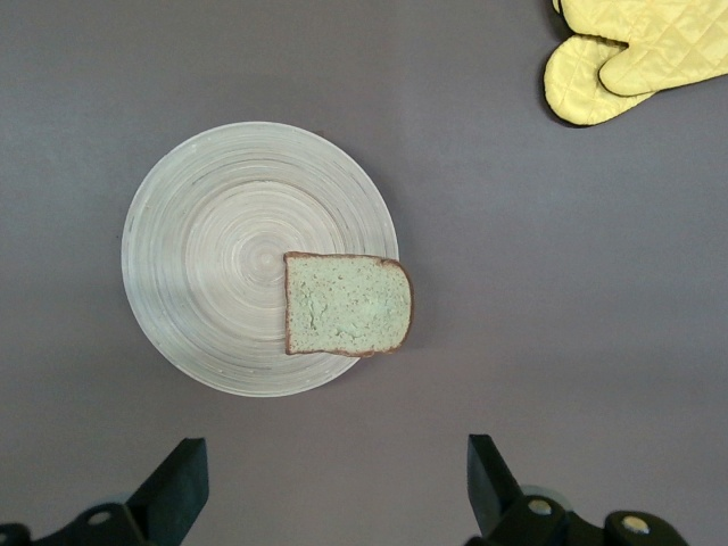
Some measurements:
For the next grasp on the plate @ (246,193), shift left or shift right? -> For the plate @ (246,193), it's left.
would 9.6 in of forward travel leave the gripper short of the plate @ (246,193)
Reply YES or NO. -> YES
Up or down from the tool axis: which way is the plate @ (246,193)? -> Move the gripper up.
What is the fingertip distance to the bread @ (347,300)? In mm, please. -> It's 315 mm.
